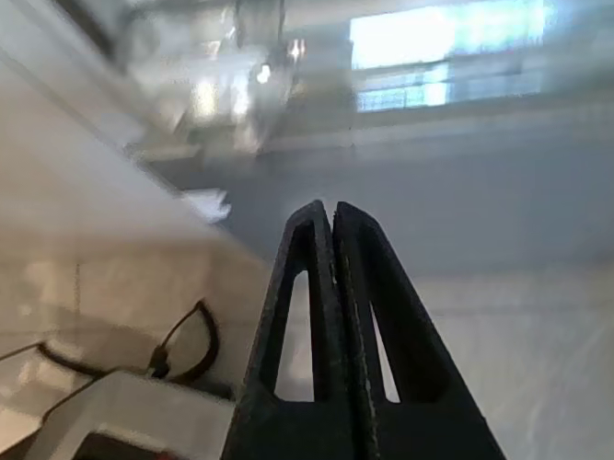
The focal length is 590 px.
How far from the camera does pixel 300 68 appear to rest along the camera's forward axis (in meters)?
0.39

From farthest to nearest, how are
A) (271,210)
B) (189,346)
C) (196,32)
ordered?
(189,346)
(271,210)
(196,32)

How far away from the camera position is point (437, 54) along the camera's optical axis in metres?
0.39

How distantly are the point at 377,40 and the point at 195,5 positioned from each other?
11.6cm

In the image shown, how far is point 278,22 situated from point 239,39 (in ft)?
0.09

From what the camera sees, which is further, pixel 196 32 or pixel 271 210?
pixel 271 210

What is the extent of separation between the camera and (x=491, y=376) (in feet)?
3.49

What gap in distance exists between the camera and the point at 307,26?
377 millimetres

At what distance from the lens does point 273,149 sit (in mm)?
398

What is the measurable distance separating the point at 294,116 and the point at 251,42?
0.06 meters

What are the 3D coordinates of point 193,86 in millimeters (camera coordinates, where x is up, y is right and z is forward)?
(99, -78, 403)

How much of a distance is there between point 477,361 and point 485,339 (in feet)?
0.13

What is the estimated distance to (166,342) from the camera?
3.790 feet

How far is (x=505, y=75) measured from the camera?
384mm

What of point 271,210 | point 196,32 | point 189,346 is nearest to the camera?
point 196,32

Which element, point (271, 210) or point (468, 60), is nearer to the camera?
point (468, 60)

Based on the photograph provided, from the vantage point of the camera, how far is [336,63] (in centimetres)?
39.1

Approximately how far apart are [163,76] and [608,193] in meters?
0.40

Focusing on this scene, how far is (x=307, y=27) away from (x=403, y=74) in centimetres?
7.0

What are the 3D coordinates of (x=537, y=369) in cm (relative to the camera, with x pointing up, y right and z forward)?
(-24.4, 40.1, 105.6)

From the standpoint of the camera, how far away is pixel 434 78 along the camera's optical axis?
1.279 ft

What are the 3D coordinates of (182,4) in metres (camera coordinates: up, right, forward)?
(0.136, -0.075, 0.353)
